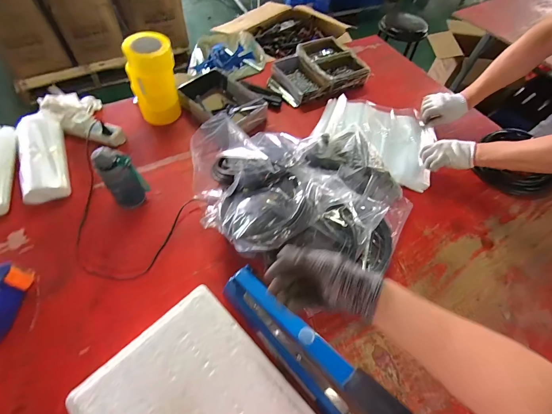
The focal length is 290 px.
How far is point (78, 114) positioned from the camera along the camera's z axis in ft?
2.585

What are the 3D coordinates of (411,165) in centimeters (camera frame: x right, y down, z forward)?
(40.4, -12.5, 86.1)

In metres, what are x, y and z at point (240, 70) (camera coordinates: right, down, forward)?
(-0.123, -0.477, 1.007)

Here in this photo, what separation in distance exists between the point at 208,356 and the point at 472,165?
0.780 m

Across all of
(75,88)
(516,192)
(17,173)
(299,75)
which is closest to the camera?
(17,173)

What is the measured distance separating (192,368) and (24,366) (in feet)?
1.036

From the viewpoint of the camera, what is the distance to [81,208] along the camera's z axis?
70.2 cm

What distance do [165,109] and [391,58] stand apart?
0.833 m

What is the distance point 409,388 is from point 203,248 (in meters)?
0.516

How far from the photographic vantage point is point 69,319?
0.580 meters

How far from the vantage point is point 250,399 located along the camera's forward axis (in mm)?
487

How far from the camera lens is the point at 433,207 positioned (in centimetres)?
79.6

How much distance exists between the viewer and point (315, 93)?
98.7 centimetres

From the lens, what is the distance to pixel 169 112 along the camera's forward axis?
2.780 feet

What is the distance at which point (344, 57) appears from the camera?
108.8 centimetres

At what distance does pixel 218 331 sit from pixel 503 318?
62.8 centimetres

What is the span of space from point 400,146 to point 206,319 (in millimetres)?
732

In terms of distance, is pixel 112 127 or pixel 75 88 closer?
pixel 112 127

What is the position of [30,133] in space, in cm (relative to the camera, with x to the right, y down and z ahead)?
(-63.5, -18.9, 74.6)

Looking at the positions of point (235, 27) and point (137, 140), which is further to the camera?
point (235, 27)

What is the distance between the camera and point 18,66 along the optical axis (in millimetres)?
1536

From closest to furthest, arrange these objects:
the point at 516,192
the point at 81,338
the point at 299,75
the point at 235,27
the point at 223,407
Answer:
the point at 223,407, the point at 81,338, the point at 516,192, the point at 299,75, the point at 235,27

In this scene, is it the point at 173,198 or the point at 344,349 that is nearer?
the point at 344,349
